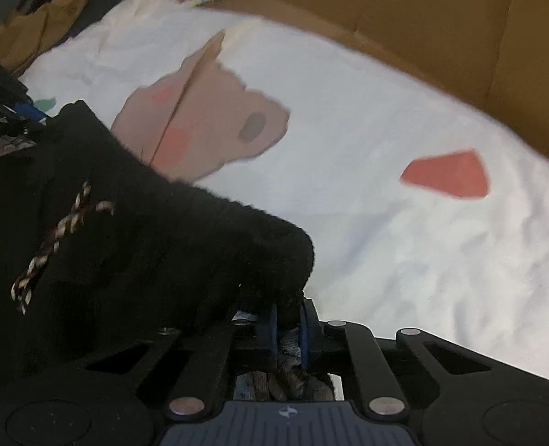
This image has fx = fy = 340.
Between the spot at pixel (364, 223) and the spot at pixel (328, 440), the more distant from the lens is the spot at pixel (364, 223).
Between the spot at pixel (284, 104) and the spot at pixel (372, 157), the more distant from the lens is the spot at pixel (284, 104).
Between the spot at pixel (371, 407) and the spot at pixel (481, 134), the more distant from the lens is the spot at pixel (481, 134).
